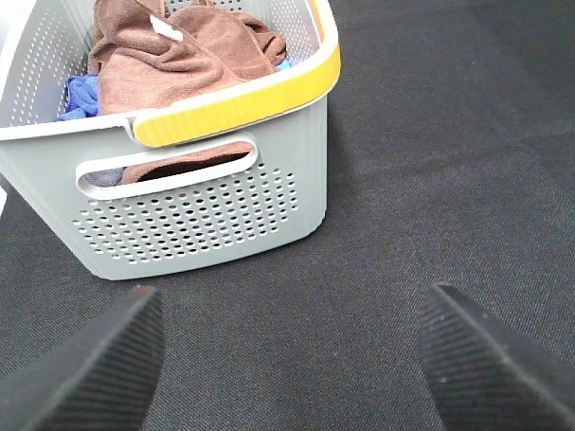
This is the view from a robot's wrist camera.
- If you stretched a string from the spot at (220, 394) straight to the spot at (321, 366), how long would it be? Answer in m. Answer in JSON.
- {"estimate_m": 0.079}
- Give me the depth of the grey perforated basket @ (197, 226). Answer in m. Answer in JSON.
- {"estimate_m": 0.375}
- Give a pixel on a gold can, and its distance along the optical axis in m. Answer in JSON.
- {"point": null, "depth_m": null}
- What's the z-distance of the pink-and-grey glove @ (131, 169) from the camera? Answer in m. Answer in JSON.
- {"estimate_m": null}
